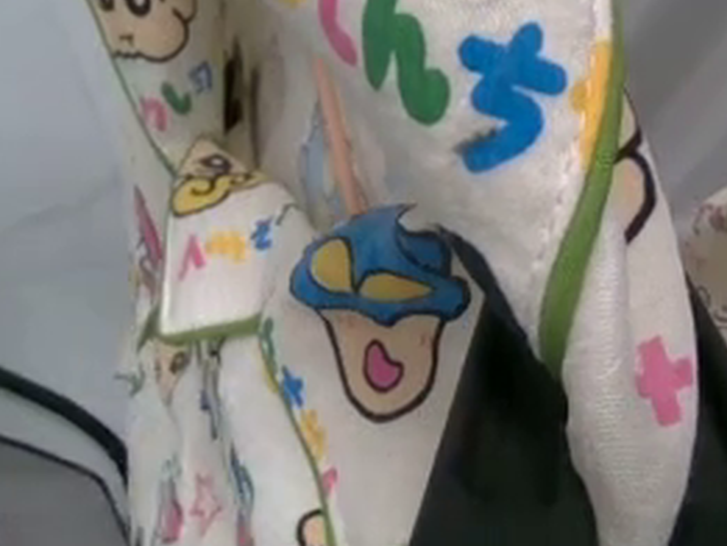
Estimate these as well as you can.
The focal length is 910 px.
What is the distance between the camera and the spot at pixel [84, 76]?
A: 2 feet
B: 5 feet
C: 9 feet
B
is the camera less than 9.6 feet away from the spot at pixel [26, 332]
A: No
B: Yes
B
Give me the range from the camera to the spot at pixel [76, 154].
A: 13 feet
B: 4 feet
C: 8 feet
B
